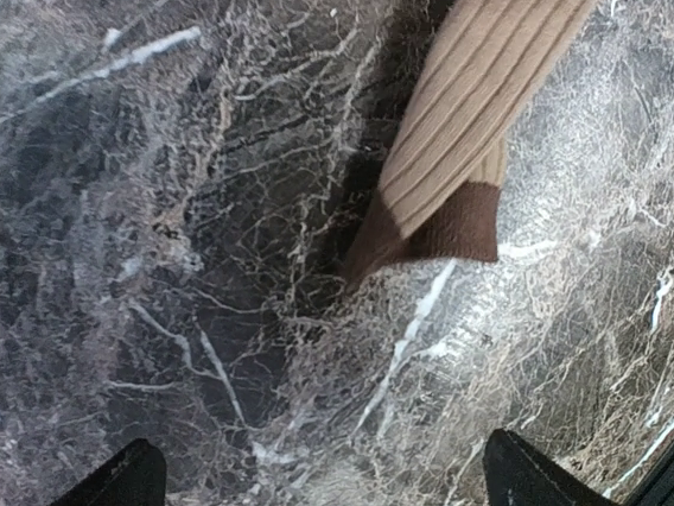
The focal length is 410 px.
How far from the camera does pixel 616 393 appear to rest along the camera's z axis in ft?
0.525

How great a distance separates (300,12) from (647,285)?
19.1 centimetres

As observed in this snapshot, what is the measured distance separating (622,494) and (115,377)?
0.284 metres

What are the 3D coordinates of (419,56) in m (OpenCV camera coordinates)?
(0.032, -0.073, 0.139)

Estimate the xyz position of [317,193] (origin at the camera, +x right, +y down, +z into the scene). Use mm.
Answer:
(-7, -22, 147)

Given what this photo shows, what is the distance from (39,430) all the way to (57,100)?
0.569ft

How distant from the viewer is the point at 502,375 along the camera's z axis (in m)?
0.158

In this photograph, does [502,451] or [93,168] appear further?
[93,168]

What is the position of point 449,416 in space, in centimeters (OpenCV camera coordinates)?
(4.9, 7.0, 16.1)

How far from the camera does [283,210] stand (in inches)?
5.85

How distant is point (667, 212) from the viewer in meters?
0.146

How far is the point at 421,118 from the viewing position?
0.389ft

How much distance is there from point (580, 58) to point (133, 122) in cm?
18.7

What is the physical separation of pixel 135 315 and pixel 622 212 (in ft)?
0.700

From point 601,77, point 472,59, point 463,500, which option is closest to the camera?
point 472,59

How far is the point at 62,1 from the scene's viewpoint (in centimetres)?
13.4

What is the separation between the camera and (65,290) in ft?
0.507

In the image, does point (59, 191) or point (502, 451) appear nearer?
point (502, 451)

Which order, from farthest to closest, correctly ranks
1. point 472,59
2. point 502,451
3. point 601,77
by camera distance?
point 601,77
point 472,59
point 502,451

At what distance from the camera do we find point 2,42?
0.136 m

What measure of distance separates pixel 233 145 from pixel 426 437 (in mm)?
145

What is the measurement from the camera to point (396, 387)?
159 millimetres

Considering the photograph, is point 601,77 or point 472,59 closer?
point 472,59
